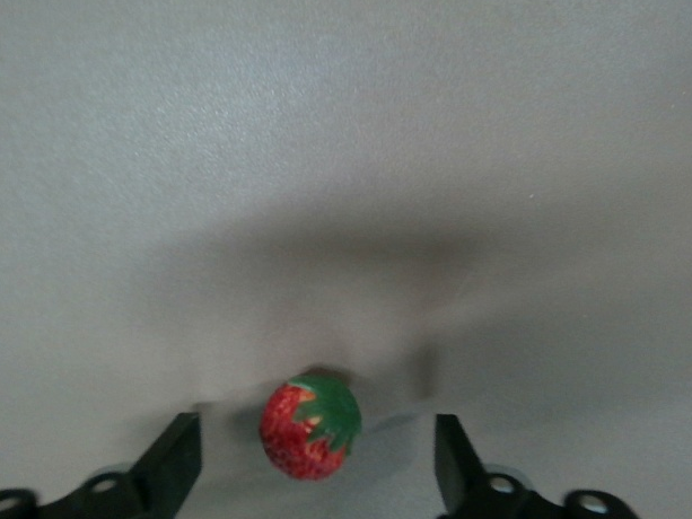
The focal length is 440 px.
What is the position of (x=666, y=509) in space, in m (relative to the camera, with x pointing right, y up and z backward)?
(0.123, -0.096, -0.167)

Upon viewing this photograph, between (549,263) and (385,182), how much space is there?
6.2 centimetres

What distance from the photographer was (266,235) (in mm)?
141

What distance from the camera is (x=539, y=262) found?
0.147 m

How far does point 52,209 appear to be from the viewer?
0.446ft

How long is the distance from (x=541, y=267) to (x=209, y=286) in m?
0.111

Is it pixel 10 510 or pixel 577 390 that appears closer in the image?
pixel 10 510

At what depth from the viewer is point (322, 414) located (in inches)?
5.19

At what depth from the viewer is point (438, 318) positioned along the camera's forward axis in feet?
0.489

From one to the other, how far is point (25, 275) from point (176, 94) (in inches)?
2.99

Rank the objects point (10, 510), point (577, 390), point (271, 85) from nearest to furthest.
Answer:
point (10, 510) → point (271, 85) → point (577, 390)

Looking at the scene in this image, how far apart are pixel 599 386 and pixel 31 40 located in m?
0.217

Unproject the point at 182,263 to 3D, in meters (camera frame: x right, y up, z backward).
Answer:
(-0.053, -0.001, -0.141)

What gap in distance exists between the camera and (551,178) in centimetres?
14.3

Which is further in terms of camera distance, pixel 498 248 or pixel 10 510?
pixel 498 248

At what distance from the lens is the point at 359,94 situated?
135 millimetres

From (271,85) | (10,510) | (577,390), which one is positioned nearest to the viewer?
(10,510)

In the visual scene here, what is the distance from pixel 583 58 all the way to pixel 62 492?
0.228 m

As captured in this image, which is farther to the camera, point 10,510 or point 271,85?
point 271,85

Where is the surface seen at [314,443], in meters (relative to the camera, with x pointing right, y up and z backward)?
(-0.009, -0.055, -0.129)

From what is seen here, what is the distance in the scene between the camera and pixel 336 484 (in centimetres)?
15.8

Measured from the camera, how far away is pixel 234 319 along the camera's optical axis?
0.145 metres

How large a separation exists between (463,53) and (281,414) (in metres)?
0.124
